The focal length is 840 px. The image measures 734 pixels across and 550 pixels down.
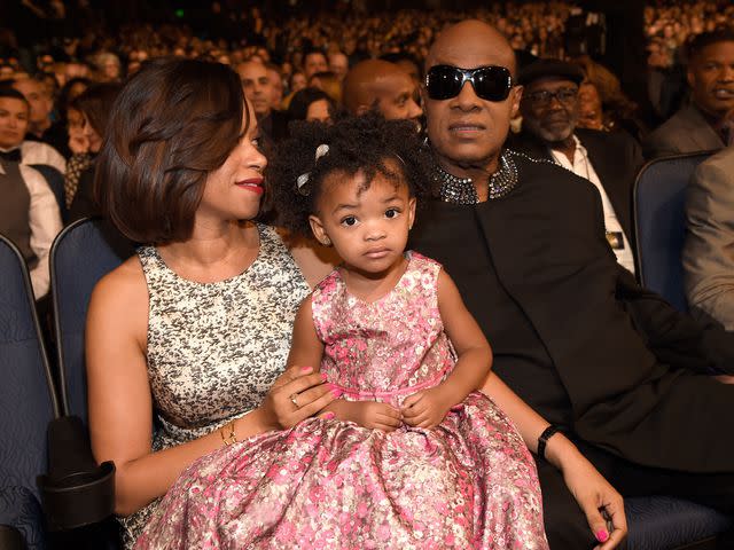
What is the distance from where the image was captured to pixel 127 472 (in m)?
2.01

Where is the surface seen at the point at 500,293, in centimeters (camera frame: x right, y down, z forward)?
(40, 6, 249)

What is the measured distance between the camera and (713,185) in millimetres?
2771

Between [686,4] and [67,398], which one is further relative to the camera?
[686,4]

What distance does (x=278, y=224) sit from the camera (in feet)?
8.05

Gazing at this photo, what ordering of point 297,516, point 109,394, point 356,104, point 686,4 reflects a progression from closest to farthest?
point 297,516 → point 109,394 → point 356,104 → point 686,4

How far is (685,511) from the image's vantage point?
2207 millimetres

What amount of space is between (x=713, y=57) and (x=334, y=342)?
4189 millimetres

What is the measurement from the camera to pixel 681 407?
2379 mm

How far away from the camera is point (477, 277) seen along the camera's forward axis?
2.51m

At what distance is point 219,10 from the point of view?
20.8m

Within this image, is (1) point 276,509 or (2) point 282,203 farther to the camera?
(2) point 282,203

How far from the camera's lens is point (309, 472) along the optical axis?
1.73 meters

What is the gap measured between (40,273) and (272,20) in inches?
826

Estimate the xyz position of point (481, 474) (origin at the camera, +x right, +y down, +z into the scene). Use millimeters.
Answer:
(253, 443, 1855)

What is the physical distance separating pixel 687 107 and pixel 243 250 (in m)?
3.59

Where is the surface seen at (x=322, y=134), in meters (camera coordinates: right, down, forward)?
(-0.11, -0.36, 2.18)

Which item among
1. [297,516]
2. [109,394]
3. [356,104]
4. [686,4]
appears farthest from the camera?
[686,4]

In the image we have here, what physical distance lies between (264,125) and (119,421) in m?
3.84

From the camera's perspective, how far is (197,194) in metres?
2.13

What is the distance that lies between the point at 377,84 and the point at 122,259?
9.65ft

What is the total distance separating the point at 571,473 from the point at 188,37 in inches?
736

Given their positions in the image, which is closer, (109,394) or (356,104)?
(109,394)
